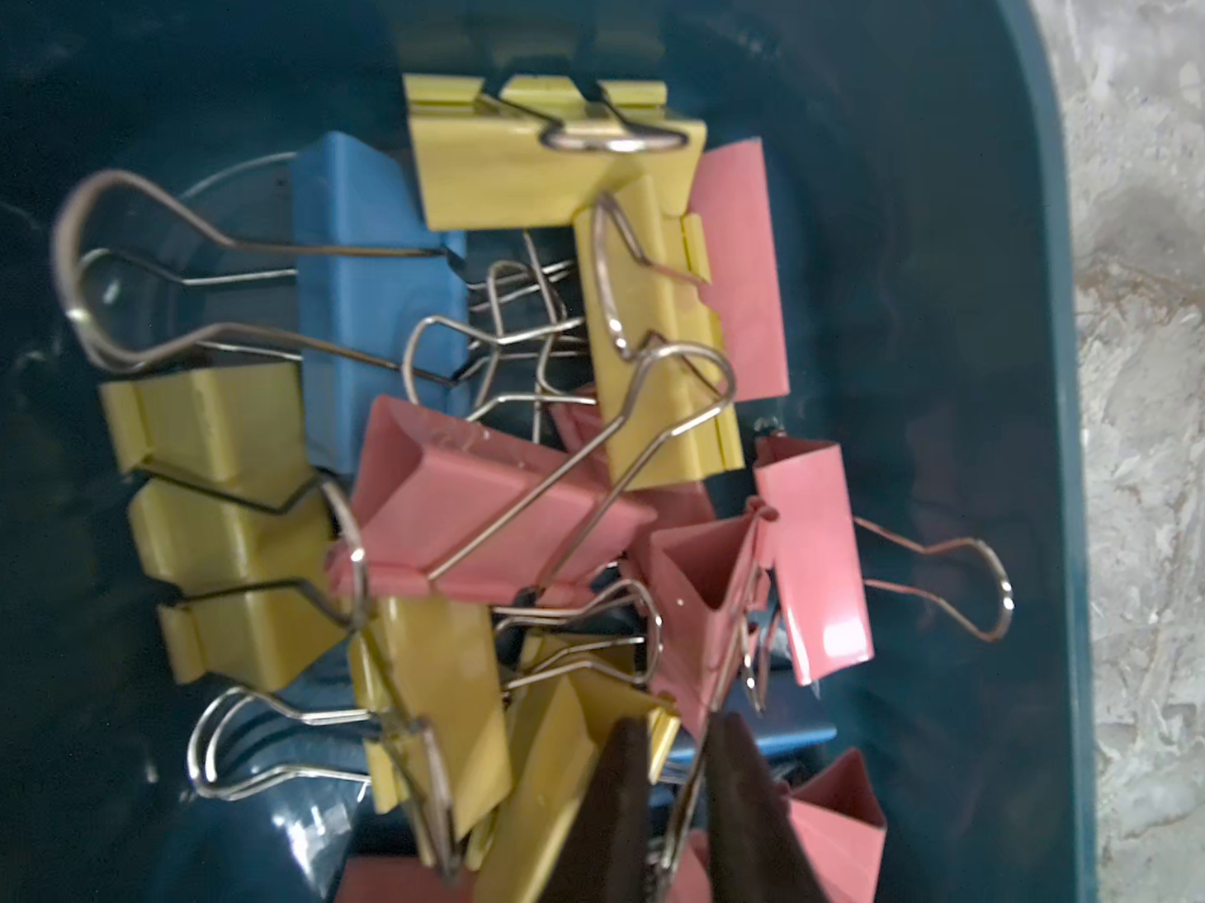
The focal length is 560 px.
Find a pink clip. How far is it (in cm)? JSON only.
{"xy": [728, 199], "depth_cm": 10.6}
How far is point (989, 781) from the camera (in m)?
0.113
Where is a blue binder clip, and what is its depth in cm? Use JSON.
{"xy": [365, 299], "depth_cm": 9.3}
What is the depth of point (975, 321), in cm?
9.2
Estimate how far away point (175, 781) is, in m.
0.099
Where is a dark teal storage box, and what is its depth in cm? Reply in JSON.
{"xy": [161, 45], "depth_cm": 7.4}
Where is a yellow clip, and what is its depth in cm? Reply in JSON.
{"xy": [491, 179], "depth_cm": 9.3}
